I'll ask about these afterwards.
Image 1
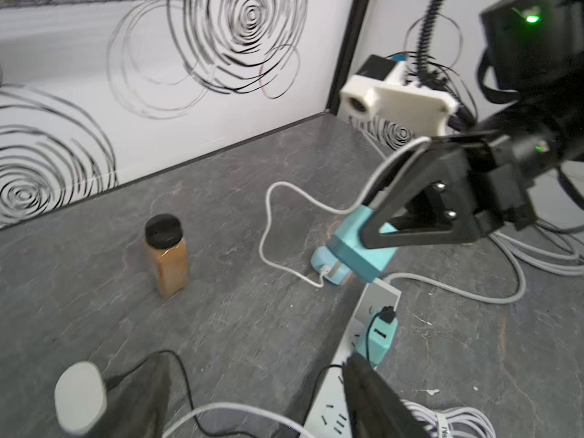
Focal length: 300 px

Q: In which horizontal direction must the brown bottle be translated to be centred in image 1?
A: Right
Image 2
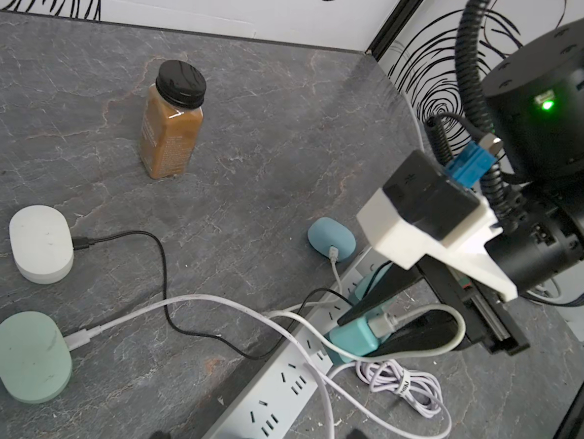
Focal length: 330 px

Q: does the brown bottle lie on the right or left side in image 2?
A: Left
